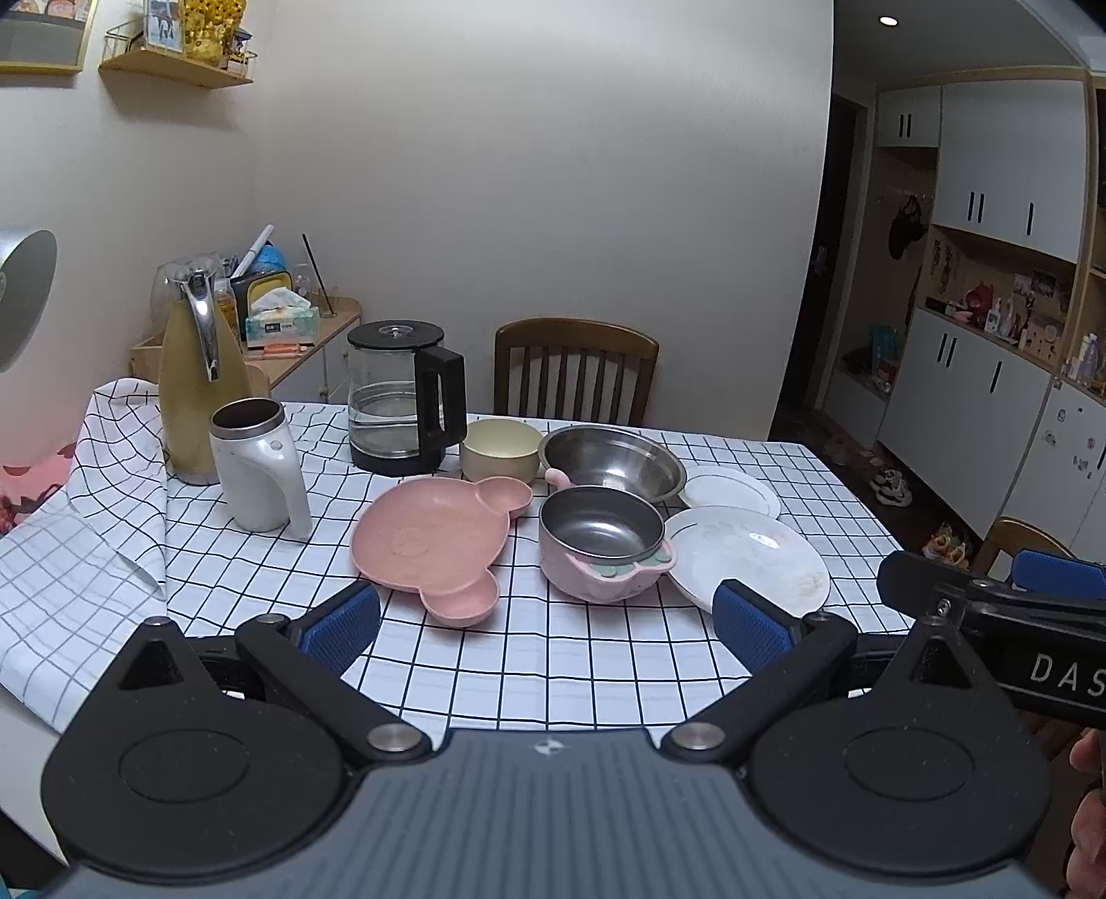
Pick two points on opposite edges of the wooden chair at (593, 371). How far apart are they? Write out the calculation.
True size ≈ 44.4 cm
Edges: (494, 363), (653, 376)
Size in pixels = √((653 − 494)² + (376 − 363)²) = 160 px
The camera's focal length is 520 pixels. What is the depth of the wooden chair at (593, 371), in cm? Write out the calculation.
Depth = focal length × true size / size in pixels = 520 × 44.4 / 160 = 144.3 cm
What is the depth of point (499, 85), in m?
1.078
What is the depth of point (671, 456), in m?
0.675
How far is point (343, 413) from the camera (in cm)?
80.1
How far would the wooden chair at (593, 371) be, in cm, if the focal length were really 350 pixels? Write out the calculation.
Depth = focal length × true size / size in pixels = 350 × 44.4 / 160 = 97.1 cm
